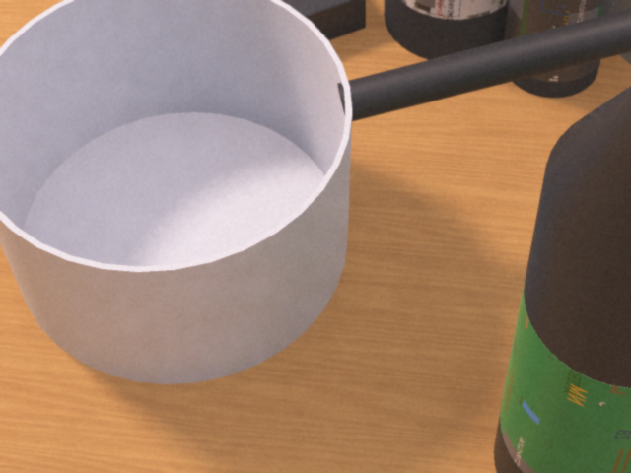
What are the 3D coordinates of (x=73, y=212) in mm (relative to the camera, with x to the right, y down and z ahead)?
(-143, -14, 797)

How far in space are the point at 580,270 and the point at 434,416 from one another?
23.2 centimetres

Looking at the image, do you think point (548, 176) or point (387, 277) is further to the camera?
point (387, 277)

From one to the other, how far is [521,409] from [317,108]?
23.4 cm

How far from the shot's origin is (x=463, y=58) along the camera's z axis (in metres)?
0.696

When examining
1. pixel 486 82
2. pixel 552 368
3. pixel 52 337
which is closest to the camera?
pixel 552 368

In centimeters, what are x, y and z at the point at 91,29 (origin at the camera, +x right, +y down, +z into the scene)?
(-12.8, -11.8, 76.5)

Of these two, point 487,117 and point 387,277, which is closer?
point 387,277

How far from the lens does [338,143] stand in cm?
75.1

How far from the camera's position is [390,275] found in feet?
2.528

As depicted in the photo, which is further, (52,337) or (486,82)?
(52,337)

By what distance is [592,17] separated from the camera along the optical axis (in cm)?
79.0

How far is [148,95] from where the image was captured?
0.822 m

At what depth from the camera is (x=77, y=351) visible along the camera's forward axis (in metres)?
0.732

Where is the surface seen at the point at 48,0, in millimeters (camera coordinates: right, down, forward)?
(-180, -159, 905)

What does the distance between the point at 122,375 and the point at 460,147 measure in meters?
0.251

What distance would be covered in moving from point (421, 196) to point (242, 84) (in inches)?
5.01

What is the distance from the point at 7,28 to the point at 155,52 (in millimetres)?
148

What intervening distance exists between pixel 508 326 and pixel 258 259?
0.550 ft

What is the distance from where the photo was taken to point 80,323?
69.8cm

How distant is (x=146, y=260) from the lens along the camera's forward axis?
776mm

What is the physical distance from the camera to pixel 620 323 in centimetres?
51.4

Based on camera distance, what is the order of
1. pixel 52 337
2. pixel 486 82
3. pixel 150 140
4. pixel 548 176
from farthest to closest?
pixel 150 140 > pixel 52 337 > pixel 486 82 > pixel 548 176
